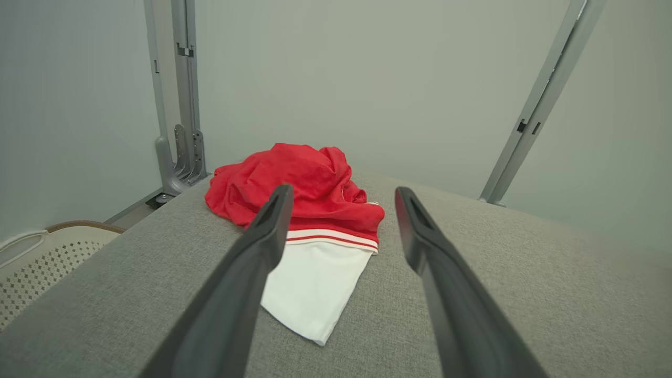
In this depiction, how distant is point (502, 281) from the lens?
277 millimetres

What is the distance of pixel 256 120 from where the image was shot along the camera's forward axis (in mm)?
662

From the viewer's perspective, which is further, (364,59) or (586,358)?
(364,59)

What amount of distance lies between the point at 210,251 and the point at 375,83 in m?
0.514

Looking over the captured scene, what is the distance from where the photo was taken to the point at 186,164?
2.437ft

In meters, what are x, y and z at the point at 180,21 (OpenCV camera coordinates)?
(-0.337, -0.353, 0.544)

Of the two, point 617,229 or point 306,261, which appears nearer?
point 306,261

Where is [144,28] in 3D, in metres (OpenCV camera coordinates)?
(-0.418, -0.337, 0.539)

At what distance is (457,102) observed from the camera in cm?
62.7

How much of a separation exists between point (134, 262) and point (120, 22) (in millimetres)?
566

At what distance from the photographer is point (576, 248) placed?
1.179ft

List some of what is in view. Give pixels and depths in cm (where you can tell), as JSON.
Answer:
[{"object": "garment", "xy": [301, 191], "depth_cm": 30.4}, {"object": "basket", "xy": [48, 257]}]

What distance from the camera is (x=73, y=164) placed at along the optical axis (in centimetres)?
49.5

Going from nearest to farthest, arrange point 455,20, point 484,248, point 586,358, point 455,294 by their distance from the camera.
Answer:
point 455,294 < point 586,358 < point 484,248 < point 455,20

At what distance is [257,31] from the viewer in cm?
55.8

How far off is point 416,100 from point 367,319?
545 millimetres

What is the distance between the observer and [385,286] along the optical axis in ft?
0.816

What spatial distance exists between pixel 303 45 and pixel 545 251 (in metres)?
0.583
